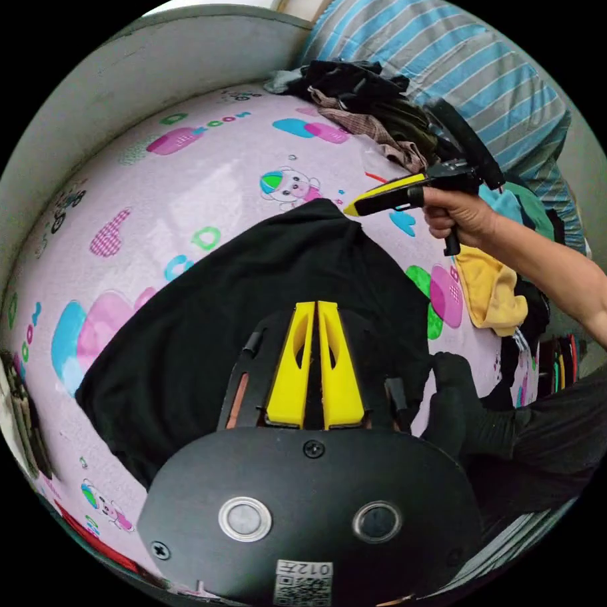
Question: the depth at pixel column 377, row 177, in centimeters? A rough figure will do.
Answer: 36 centimeters

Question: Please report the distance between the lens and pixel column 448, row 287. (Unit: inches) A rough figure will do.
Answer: 13 inches

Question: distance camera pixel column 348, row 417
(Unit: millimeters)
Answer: 60 millimeters

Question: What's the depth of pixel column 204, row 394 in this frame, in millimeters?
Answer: 169 millimeters

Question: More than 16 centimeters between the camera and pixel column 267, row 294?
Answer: yes

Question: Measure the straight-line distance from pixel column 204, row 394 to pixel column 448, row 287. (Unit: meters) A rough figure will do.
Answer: 0.46 meters

